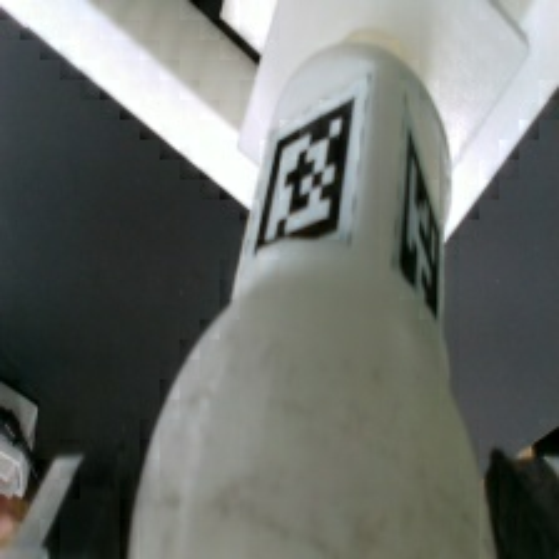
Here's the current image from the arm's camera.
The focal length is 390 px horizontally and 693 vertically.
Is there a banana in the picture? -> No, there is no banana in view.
Distance of the point @ x=313, y=350 from the lens (cm)? Roughly is fine. Say it as you would aloud. -> six centimetres
What's the range from the camera to the surface at x=355, y=300 (cm)? Roughly is fine. Say it as you would aloud. -> six centimetres
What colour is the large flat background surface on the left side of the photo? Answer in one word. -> Grey
How far from the camera would you say the surface at x=131, y=293 is (cm)? Roughly is fine. Say it as you would aloud. -> twenty-seven centimetres
From this vantage point, how far off is the surface at x=393, y=208 (cm)? Roughly is fine. Say it as you would aloud. -> eight centimetres
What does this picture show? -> A close view of a pale, rounded, bottle-shaped object with black-and-white square markers on its narrower part, against a dark grey background with white beams.
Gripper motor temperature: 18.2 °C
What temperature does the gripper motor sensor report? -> 18.2 °C
